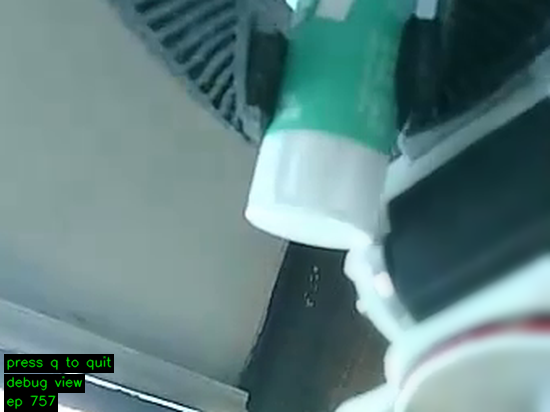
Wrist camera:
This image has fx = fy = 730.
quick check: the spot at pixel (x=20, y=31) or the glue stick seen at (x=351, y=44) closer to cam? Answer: The glue stick seen at (x=351, y=44)
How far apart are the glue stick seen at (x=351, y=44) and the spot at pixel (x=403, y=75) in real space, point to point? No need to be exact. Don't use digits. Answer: One centimetre
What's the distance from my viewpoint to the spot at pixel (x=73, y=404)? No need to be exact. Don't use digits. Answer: Forty-nine centimetres
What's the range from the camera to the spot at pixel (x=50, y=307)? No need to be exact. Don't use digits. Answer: Fifty-two centimetres
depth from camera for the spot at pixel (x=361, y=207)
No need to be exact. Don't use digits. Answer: Twelve centimetres
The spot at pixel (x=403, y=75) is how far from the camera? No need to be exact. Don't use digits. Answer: Twelve centimetres
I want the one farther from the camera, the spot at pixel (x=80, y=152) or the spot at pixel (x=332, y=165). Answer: The spot at pixel (x=80, y=152)
